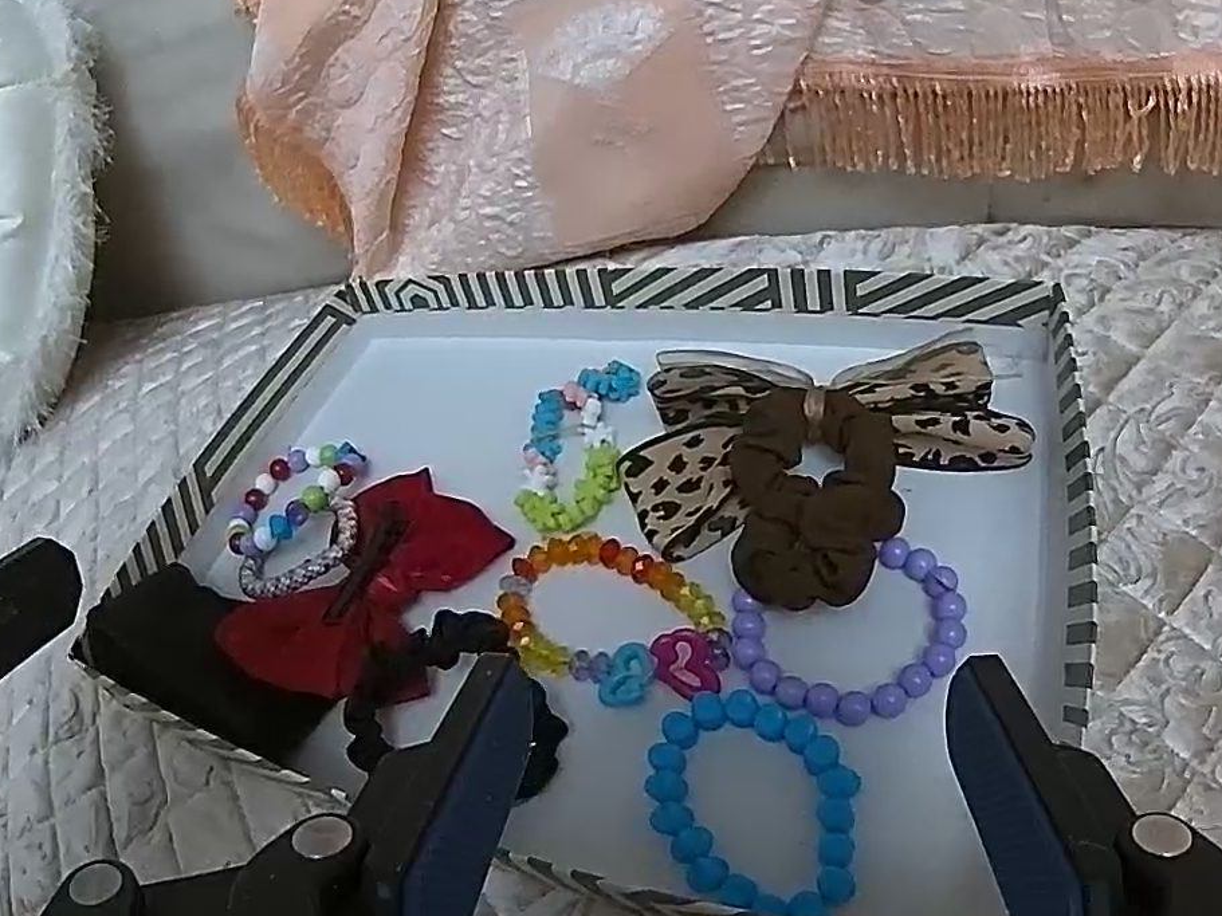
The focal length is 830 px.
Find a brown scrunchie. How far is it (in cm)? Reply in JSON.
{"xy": [804, 549], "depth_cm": 23.1}
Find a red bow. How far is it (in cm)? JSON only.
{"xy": [424, 542], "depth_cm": 27.3}
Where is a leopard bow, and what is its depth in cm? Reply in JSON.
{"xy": [931, 390], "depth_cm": 26.8}
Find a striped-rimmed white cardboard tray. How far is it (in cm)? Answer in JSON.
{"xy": [424, 373], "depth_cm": 36.5}
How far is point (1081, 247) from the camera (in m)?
0.36
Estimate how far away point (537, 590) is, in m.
0.27
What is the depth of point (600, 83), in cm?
35.2
